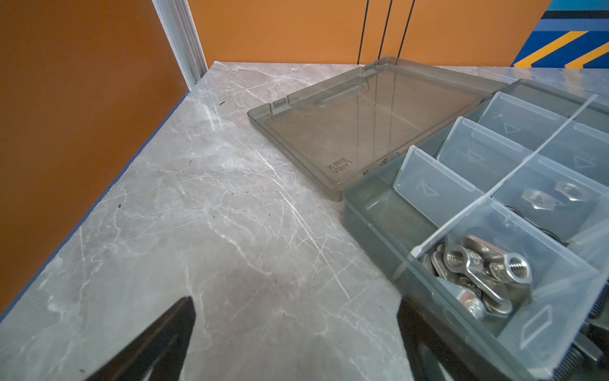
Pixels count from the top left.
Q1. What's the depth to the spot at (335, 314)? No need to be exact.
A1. 162 mm

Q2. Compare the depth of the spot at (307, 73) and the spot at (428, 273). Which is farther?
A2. The spot at (307, 73)

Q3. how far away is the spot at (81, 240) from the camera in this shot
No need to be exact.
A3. 209 mm

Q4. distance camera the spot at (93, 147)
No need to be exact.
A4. 282 mm

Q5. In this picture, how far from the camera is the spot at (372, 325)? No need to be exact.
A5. 157 mm

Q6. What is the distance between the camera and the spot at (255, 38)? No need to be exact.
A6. 417 mm

